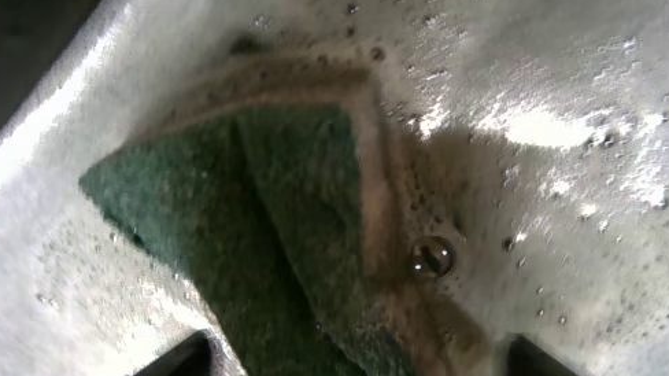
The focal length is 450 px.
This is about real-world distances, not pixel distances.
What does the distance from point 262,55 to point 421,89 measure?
31 mm

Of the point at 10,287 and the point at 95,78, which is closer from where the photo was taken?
the point at 95,78

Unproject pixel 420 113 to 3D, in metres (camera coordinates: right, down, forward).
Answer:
(0.017, -0.015, 0.087)

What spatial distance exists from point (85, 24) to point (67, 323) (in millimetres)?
76

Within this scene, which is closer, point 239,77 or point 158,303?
point 239,77

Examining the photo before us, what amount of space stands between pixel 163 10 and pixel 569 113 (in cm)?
8.0

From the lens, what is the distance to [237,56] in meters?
0.09

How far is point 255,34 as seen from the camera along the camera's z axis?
0.09 metres

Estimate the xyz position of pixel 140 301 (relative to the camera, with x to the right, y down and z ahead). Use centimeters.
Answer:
(-4.8, 2.8, 11.2)

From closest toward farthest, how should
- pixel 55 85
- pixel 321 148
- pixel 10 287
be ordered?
pixel 321 148, pixel 55 85, pixel 10 287

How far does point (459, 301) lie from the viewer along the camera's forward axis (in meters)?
0.10

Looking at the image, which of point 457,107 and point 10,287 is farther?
point 10,287

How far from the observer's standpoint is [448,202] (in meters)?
0.09

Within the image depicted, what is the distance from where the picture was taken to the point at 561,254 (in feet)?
0.30

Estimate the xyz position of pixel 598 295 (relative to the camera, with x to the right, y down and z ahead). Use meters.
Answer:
(0.059, 0.024, 0.095)

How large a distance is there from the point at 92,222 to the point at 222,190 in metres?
0.05

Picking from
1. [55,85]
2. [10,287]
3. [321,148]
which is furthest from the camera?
[10,287]

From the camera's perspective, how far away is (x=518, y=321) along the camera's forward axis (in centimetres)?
10.0

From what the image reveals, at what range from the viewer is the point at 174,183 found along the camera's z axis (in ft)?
0.26

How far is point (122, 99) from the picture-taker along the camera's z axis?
3.70 inches

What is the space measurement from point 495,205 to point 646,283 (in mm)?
38

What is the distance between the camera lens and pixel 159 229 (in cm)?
8.3
